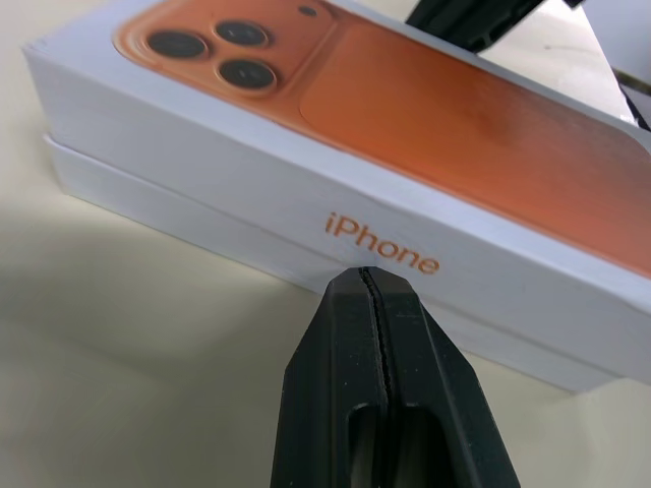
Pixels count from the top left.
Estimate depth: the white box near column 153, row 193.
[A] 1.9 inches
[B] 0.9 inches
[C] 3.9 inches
C

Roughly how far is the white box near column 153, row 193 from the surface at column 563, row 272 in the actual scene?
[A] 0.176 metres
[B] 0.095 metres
B

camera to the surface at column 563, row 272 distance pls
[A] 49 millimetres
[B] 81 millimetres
B

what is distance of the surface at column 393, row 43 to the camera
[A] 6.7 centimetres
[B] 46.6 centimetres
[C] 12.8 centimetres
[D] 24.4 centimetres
C

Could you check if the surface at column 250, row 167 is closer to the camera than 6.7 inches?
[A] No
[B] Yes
B

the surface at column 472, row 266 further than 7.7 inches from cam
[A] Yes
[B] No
B

